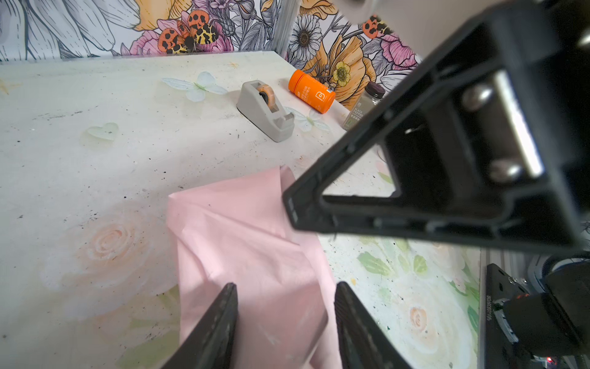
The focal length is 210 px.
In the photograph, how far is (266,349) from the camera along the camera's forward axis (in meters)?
0.085

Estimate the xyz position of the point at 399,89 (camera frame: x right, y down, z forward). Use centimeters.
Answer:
(3.6, -2.7, 6.8)

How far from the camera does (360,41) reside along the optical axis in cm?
56.8

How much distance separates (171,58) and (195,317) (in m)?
0.502

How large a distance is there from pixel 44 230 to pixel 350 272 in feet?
1.097

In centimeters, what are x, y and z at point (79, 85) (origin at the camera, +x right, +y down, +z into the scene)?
(-32.1, -13.3, 32.0)

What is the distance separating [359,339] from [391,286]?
26.6 cm

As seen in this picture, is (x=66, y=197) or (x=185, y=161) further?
(x=185, y=161)

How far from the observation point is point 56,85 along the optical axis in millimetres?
305

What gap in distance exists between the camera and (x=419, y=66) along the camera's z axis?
6.5 cm

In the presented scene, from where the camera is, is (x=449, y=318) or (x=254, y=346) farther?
(x=449, y=318)

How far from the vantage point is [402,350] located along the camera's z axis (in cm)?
24.0

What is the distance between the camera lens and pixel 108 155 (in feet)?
0.871

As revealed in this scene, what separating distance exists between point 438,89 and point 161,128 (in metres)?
0.355

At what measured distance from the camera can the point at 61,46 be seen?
355mm

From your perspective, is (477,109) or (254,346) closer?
(477,109)

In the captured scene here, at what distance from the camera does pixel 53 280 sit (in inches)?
7.04

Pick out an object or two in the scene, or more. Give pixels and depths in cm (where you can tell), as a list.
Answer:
- grey tape dispenser (266, 110): 38.2 cm
- paper (249, 243)
